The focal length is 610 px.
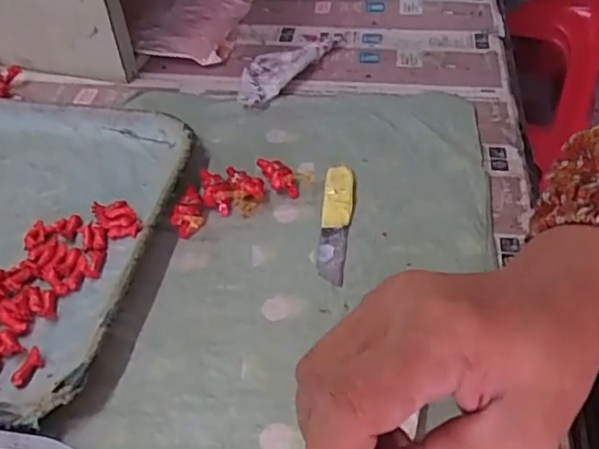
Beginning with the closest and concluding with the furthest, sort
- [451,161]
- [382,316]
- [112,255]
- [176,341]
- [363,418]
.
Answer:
1. [363,418]
2. [382,316]
3. [176,341]
4. [112,255]
5. [451,161]

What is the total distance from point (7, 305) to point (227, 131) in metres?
0.202

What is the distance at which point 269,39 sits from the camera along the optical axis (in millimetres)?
602

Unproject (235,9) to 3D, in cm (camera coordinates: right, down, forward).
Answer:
(-6.6, -22.2, 64.0)

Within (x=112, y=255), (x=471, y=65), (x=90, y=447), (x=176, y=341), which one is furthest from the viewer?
(x=471, y=65)

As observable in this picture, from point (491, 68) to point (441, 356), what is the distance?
16.26 inches

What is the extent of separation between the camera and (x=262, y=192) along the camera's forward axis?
44.1 cm

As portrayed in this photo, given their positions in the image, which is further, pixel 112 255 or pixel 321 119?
pixel 321 119

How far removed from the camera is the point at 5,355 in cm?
35.7

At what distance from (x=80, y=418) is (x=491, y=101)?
0.392 meters

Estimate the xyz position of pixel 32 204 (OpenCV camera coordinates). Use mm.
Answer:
(-190, -14, 449)

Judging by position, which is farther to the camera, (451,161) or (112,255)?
(451,161)

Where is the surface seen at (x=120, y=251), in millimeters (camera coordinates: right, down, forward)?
(-118, 18, 412)

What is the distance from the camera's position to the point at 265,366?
35.2 cm

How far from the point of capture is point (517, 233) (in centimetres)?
41.1

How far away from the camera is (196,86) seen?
21.52 inches

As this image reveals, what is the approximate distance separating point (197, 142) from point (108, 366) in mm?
190

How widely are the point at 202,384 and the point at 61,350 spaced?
85 mm

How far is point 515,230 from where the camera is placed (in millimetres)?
413

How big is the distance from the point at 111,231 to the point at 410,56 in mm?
317

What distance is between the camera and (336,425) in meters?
0.191

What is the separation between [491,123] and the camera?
1.620ft

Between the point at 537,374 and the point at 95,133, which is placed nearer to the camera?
the point at 537,374
